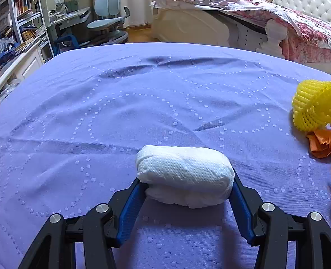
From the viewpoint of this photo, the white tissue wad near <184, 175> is 94 millimetres away.
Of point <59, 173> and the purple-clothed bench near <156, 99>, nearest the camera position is point <59, 173>.
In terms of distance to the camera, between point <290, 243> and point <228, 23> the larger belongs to point <228, 23>.
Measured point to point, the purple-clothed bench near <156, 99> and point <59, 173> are 136 millimetres apart.
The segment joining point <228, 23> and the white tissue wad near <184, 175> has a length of 915 millimetres.
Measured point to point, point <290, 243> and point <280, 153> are 87 millimetres apart.
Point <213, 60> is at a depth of 259 millimetres.
